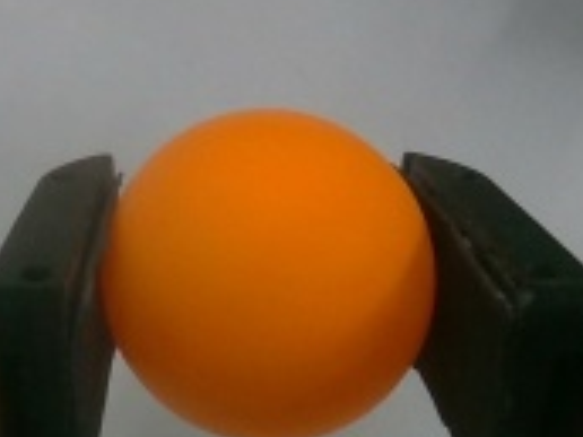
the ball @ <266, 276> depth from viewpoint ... 6.9 cm
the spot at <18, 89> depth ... 18.8 cm
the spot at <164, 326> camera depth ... 7.2 cm
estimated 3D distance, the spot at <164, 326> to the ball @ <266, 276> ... 1.2 cm
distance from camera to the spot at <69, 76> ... 19.7 cm
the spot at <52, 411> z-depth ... 7.3 cm
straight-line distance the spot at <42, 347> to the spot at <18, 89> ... 13.6 cm
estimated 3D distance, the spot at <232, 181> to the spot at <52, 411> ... 2.9 cm
